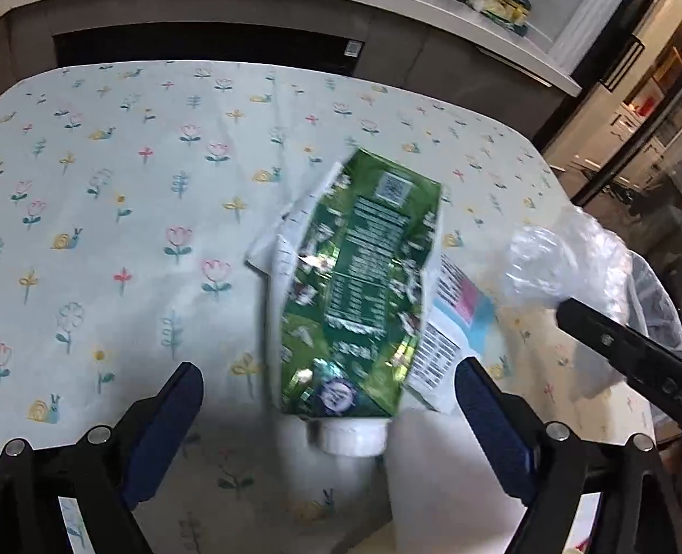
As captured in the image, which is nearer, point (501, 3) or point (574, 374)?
point (574, 374)

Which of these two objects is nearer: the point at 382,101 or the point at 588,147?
the point at 382,101

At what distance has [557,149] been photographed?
5.917 ft

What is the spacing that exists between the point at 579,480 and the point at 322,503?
4.50 inches

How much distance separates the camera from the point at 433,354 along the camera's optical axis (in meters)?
0.17

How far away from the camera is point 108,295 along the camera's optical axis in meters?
0.14

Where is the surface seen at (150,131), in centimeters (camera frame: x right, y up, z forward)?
(-13.8, 10.5, 20.5)

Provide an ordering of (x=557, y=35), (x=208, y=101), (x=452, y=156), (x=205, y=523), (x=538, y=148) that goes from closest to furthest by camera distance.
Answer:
1. (x=205, y=523)
2. (x=208, y=101)
3. (x=452, y=156)
4. (x=557, y=35)
5. (x=538, y=148)

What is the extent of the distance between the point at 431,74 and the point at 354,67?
0.17 metres

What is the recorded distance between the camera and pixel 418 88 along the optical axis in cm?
65.3

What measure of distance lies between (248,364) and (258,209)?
9.3 cm

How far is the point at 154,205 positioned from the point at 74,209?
0.06m

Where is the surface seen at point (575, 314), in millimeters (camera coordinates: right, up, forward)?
(126, -21, 152)

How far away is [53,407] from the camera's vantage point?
4.30 inches

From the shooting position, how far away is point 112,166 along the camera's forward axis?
0.595 feet

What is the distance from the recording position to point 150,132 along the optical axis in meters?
0.20

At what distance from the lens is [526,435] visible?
7.1 cm

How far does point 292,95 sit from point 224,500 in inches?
11.77

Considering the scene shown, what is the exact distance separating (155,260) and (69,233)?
0.204 ft

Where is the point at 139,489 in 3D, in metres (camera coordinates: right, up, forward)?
(-0.048, -0.052, 0.060)

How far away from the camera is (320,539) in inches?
4.74

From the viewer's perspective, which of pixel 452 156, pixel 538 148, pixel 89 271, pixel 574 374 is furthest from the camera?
pixel 538 148

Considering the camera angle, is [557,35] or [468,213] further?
[557,35]
